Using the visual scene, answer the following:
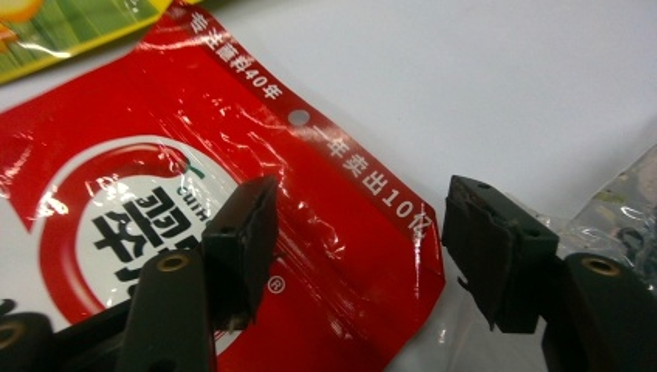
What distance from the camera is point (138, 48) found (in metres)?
0.144

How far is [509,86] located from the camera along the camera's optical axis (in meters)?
0.167

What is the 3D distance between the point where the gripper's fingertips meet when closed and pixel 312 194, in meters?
0.015

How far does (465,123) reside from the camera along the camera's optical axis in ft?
0.500

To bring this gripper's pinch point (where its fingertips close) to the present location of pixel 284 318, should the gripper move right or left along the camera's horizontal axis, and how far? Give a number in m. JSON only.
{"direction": "left", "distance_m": 0.022}

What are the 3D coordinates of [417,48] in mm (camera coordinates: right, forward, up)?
(47, 176, 72)

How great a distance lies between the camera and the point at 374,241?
0.356 feet

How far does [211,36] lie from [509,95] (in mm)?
142

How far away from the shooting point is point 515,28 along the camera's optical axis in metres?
0.193

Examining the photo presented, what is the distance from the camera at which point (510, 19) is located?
0.197 metres

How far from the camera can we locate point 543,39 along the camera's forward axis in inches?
7.46

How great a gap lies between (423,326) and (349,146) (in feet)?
0.212

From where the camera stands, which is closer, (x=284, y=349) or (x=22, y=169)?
(x=284, y=349)

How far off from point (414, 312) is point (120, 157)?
0.376 feet

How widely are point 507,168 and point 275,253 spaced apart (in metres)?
0.103

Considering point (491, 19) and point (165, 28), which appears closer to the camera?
point (165, 28)

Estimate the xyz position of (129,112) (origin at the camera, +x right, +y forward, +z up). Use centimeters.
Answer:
(-7.7, 12.9, 2.8)

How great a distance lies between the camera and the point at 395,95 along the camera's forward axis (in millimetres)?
158

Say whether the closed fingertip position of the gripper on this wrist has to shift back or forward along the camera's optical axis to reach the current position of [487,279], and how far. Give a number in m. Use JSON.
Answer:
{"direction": "back", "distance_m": 0.038}

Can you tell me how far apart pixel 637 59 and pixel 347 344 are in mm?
223

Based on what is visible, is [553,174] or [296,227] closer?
[296,227]

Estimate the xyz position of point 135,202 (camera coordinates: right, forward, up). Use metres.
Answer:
(-0.067, 0.117, -0.006)

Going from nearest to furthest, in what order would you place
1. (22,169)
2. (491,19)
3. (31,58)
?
(22,169)
(31,58)
(491,19)

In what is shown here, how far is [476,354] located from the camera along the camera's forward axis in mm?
104

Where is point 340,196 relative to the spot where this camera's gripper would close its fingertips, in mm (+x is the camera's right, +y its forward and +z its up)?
(-5, 2, 3)

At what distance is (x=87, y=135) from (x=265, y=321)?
9.6 cm

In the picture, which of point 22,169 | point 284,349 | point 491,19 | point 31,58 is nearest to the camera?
point 284,349
